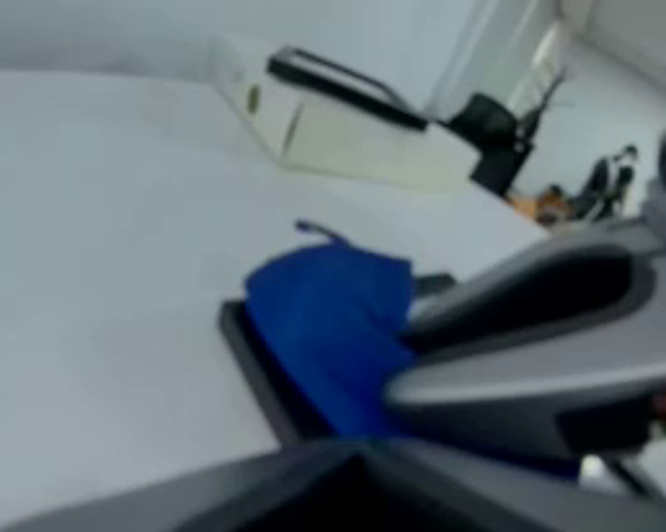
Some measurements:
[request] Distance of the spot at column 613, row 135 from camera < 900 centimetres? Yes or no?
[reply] yes
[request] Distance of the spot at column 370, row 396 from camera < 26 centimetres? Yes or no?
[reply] yes
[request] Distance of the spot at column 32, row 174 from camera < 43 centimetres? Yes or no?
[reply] yes
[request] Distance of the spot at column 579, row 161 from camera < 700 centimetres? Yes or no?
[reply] yes
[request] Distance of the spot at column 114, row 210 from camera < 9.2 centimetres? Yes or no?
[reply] no
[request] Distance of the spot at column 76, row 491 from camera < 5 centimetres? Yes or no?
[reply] no
